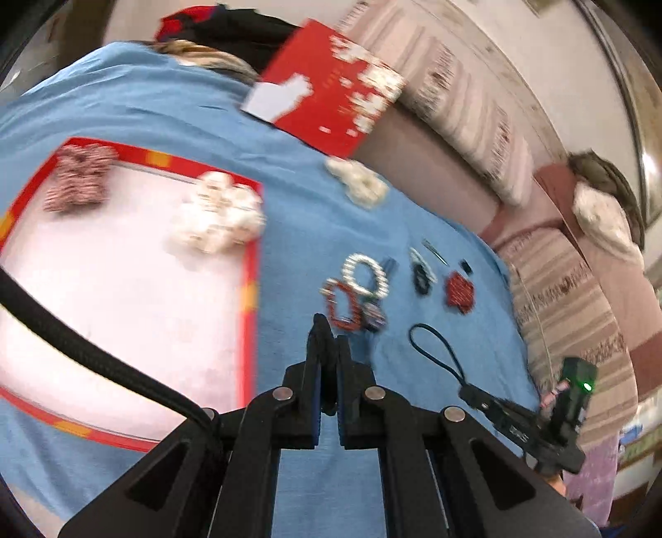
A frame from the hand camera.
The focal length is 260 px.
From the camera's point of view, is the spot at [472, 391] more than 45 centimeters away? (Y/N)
N

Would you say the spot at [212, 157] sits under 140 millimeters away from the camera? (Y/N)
N

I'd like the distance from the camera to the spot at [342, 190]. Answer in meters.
0.412

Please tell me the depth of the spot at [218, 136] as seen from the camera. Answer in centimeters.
30.9

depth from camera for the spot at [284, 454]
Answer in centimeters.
16.5

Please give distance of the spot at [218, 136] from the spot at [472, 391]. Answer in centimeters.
46.9

